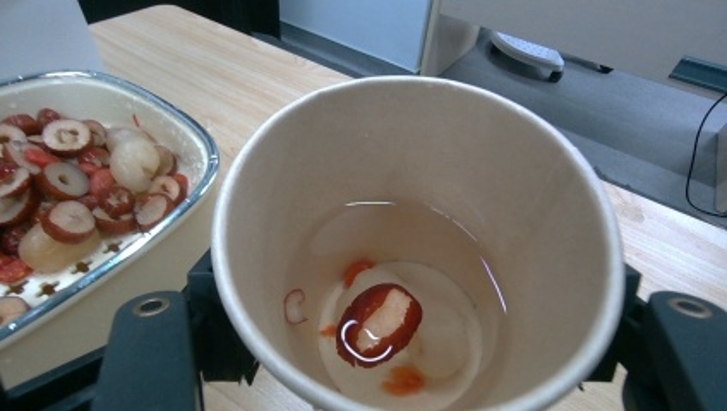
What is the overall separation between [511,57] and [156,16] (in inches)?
71.08

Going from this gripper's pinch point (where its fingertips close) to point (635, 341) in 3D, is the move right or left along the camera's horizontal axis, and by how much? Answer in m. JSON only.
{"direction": "right", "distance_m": 0.039}

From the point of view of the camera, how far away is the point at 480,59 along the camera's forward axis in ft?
6.158

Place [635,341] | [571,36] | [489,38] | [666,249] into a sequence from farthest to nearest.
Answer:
[489,38] → [571,36] → [666,249] → [635,341]

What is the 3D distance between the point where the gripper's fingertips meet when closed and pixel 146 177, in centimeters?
11.9

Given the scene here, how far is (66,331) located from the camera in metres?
0.115

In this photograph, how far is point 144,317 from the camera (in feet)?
0.206

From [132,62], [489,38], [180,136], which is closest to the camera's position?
[180,136]

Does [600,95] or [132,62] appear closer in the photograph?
[132,62]

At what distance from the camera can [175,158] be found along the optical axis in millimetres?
186

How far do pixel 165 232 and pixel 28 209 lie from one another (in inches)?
2.36

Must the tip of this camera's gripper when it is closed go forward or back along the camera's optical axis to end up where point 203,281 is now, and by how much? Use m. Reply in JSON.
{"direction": "back", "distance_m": 0.039}

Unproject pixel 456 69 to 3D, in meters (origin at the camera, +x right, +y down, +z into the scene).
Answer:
(0.458, -0.660, 1.785)

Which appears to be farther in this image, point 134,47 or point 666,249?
point 134,47

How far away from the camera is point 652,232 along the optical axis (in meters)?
0.326

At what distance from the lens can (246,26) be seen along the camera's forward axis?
1.540 m

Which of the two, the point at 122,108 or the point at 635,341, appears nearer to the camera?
the point at 635,341

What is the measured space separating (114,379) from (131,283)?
88mm

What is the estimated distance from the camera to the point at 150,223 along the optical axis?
0.155m

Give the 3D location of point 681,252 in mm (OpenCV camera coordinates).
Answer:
(270, 39, 312)

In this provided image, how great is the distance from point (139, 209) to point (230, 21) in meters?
1.617

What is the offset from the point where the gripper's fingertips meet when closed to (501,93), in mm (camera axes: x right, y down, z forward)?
(616, -515, 1546)

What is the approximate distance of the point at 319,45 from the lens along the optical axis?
1.781 meters

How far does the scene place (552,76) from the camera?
5.820 feet

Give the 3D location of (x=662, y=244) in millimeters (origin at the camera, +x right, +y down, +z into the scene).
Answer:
(258, 32, 316)

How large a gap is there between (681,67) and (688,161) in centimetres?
51.3

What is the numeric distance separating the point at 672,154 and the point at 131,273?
1867 millimetres
